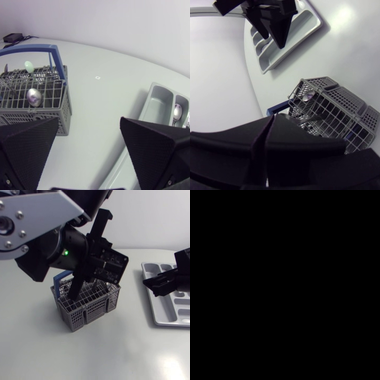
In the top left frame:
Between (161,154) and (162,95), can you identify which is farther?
(162,95)

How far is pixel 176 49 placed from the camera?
0.470 metres

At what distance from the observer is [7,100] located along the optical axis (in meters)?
0.214

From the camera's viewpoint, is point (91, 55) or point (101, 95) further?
point (91, 55)

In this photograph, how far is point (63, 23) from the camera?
0.673 metres

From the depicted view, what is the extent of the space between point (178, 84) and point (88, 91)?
405mm

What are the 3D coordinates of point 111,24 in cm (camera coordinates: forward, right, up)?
(55.1, 9.1, 37.0)

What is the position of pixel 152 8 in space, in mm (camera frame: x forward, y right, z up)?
(401, 271, 393)

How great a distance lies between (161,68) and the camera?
21.06 inches

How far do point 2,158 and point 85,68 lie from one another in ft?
1.623

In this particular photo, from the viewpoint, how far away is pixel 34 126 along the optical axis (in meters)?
0.064

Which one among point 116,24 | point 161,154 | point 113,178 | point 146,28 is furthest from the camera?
point 116,24

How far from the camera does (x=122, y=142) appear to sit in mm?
286

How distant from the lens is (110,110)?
1.170 ft

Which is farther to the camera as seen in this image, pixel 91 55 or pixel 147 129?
pixel 91 55

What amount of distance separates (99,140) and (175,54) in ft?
1.809

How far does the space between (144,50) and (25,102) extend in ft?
1.938

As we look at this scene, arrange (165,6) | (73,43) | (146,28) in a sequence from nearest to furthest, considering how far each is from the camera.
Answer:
(165,6)
(146,28)
(73,43)

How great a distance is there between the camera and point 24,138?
0.053 metres

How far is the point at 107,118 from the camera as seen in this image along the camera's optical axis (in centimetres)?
33.8

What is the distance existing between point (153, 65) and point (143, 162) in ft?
1.947

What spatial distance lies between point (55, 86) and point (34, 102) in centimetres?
5.7

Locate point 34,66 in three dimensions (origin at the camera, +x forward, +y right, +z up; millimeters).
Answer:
(527, -301, 140)
